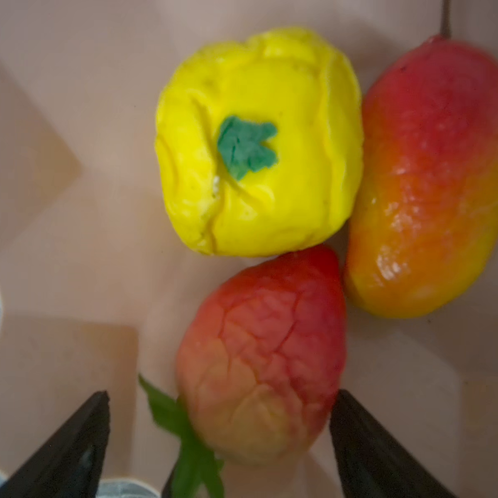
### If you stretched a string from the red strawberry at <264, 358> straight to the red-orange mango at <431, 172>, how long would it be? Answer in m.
approximately 0.064 m

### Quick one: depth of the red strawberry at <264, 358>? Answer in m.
approximately 0.075 m

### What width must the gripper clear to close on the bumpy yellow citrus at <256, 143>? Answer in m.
approximately 0.050 m

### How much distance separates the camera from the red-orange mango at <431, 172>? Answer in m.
approximately 0.073 m

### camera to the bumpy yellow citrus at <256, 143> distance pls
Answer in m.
approximately 0.065 m

